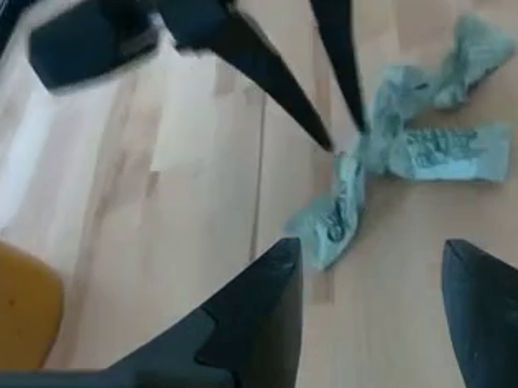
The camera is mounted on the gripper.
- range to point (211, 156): 12.9 inches
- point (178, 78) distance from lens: 15.4 inches
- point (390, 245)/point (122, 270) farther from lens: point (122, 270)
